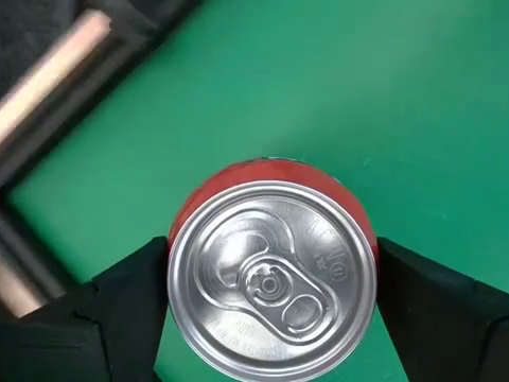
Query: What's the depth to the red soda can at <268, 287>, in centimetres?
Result: About 8.7 centimeters.
Query: How far left or right should I steer the arm to line up with the red soda can at <268, 287>, in centimetres?
Result: 0.3 centimeters to the left.
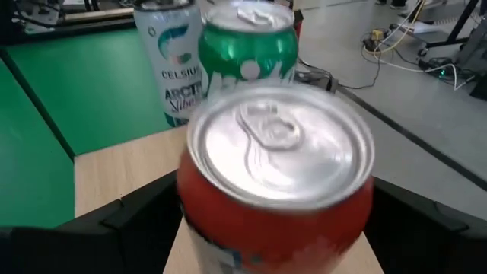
Query: What's the depth to the red can at <278, 175>, in centimetres?
Result: About 6.9 centimeters.
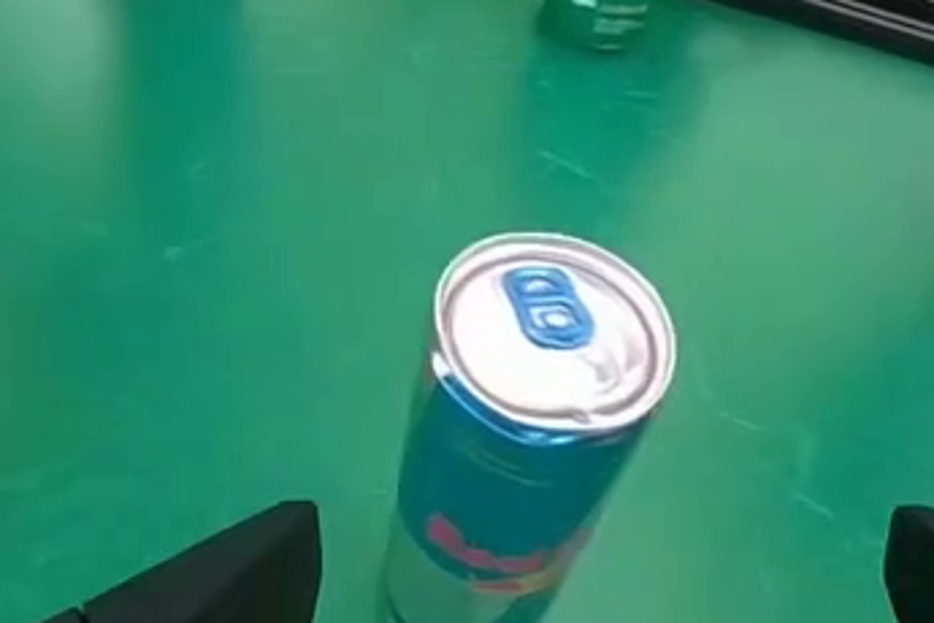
Query: What's the depth to the slim can, in centimetres?
Result: About 17.2 centimeters.
